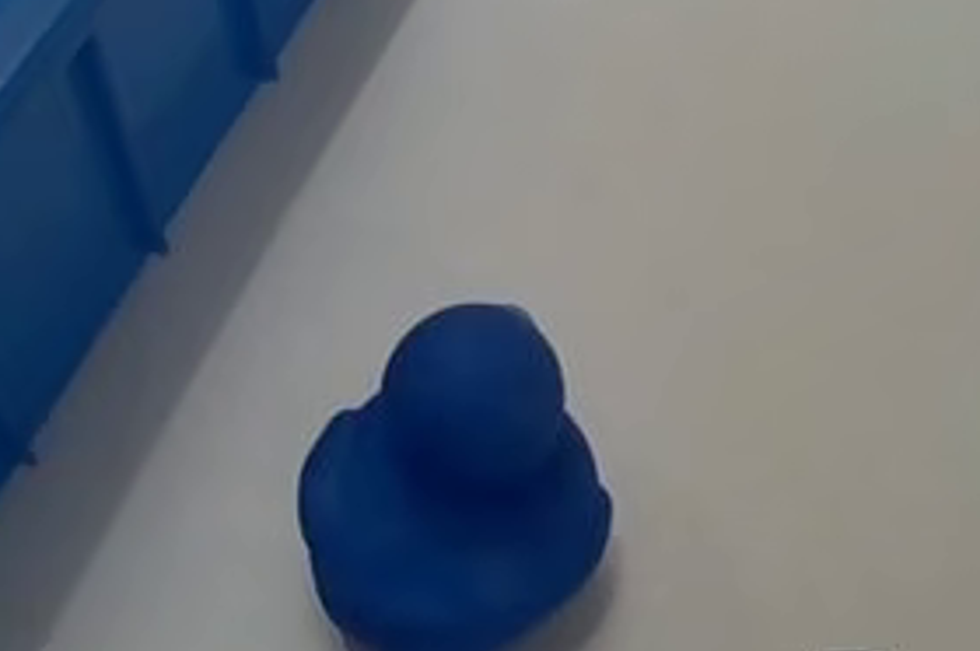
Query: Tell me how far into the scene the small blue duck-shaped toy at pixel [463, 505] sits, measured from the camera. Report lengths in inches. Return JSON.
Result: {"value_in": 7.8}
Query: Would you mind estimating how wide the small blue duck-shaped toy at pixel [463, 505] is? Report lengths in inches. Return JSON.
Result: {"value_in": 1.8}
